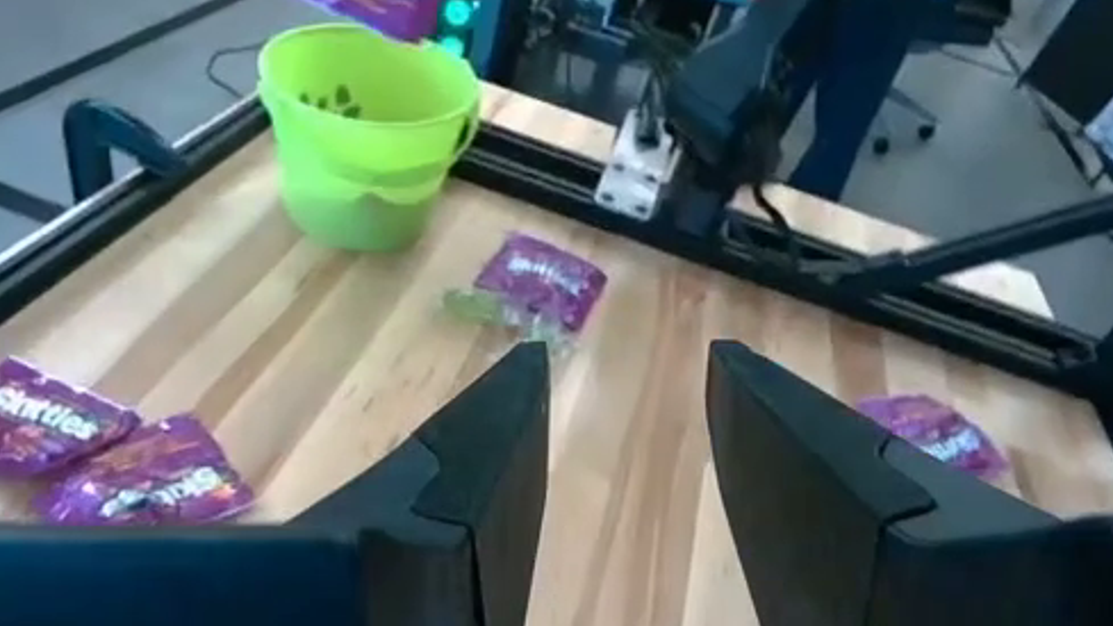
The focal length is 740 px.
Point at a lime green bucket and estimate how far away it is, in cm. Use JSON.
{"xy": [369, 96], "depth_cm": 58.3}
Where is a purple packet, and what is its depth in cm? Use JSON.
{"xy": [30, 424], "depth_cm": 36.2}
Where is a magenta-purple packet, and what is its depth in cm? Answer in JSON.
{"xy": [911, 415], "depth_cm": 51.7}
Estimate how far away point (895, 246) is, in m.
0.71
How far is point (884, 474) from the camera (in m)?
0.07
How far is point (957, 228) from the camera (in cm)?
271.5
